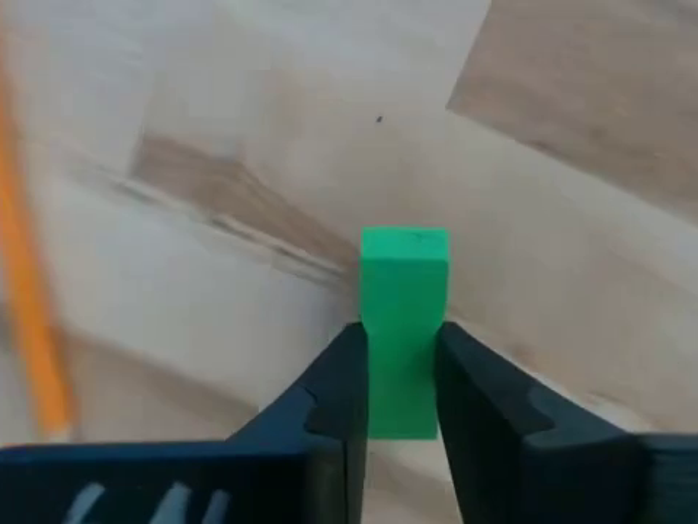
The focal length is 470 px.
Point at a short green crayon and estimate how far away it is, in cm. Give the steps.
Position in the image: (404, 323)
Opposite edges: (404, 227), (404, 438)
Size in the image = 438 − 227 = 211 px
Physical size ≈ 4.8 cm
Depth = focal length × physical size / size in the image = 470 × 4.8 / 211 = 10.7 cm
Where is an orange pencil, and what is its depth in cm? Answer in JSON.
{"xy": [10, 219], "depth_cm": 11.9}
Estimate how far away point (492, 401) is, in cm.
6.9
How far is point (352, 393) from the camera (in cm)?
7.1
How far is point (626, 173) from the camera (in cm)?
11.2
